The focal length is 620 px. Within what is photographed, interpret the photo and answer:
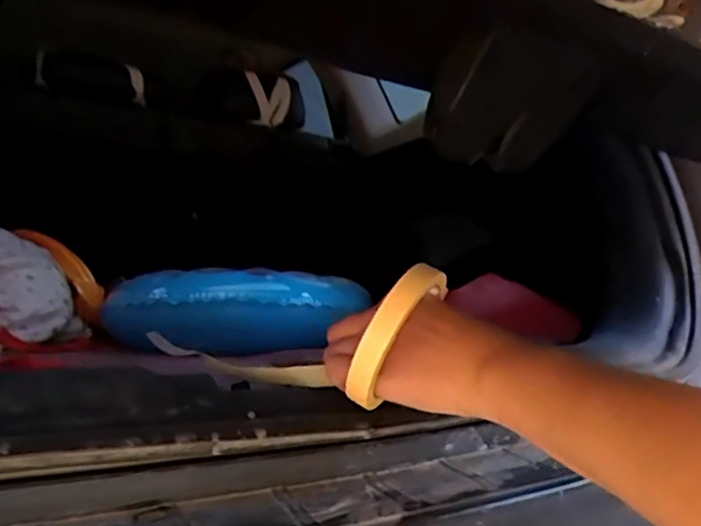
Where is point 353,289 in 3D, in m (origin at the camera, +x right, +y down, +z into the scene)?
(0.005, 0.044, 1.043)

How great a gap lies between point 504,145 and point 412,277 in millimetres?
96

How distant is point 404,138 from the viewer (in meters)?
1.50

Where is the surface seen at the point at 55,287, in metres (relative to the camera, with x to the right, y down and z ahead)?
(-0.475, 0.039, 1.009)

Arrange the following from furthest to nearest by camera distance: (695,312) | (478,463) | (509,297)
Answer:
(509,297) → (695,312) → (478,463)

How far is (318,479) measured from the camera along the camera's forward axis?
0.36 meters

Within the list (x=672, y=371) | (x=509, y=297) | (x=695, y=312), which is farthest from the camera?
(x=509, y=297)

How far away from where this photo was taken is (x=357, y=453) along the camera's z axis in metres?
0.38

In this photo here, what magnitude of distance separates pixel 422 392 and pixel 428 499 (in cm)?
6.0

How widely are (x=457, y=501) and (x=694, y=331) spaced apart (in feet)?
1.65

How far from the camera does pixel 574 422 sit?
270mm

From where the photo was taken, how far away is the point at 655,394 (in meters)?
0.26

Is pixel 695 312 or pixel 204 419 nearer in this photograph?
pixel 204 419

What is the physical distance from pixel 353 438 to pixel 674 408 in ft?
0.64

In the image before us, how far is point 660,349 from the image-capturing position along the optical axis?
27.26 inches

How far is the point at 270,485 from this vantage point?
0.35 m

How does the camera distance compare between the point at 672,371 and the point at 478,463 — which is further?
the point at 672,371

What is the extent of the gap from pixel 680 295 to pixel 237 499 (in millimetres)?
643

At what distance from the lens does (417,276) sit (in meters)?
0.36

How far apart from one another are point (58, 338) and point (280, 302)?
356 millimetres

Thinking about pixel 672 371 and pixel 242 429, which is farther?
pixel 672 371

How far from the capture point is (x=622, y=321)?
0.77 metres

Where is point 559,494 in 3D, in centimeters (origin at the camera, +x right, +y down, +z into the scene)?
(13.4, 14.9, 39.6)
